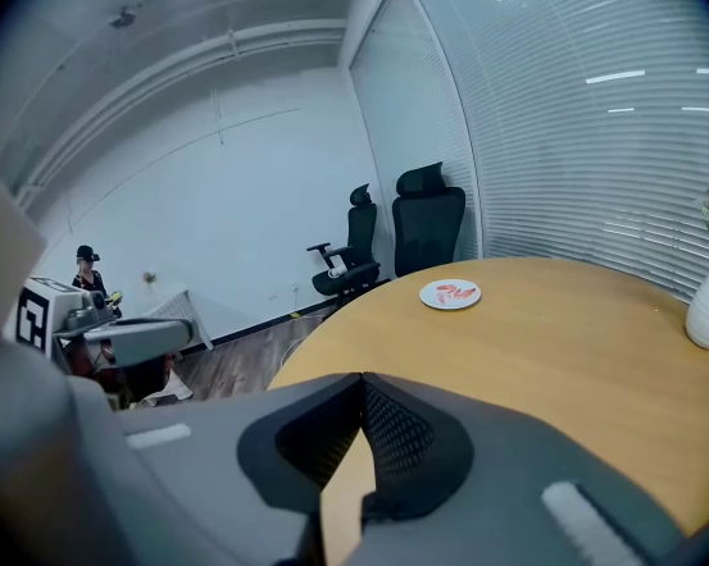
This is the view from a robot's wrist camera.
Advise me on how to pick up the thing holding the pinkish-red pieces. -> Grip the plate by its rim and keep it level so that nothing slides off.
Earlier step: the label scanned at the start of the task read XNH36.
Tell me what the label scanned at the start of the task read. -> The label read XNH36.
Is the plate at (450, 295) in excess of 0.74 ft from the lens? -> Yes
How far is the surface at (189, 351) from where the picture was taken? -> ~6.1 ft
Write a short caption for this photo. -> Gripper facing a wooden table in an office
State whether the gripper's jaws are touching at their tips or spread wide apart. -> Touching at the tips
